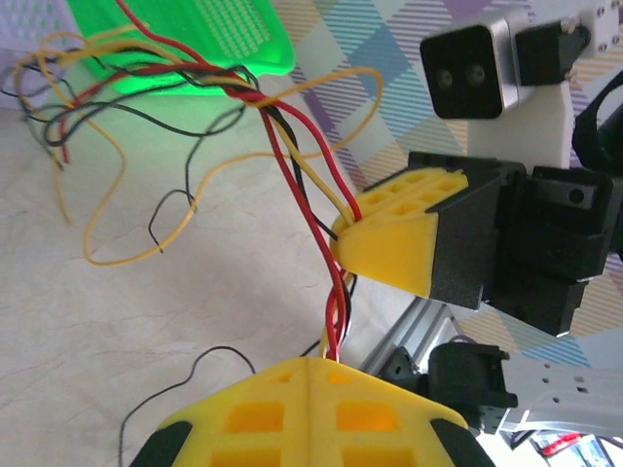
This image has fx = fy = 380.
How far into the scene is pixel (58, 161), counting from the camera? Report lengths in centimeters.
Roughly 31.1 centimeters.
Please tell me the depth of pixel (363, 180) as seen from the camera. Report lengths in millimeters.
The camera is 738 millimeters from pixel (363, 180).
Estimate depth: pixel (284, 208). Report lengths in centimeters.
Depth: 49.5 centimeters.
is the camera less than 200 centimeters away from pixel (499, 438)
yes
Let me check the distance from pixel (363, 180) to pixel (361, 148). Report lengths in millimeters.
Close to 61 millimeters.
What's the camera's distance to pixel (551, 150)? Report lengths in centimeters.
Approximately 16.4 centimeters.
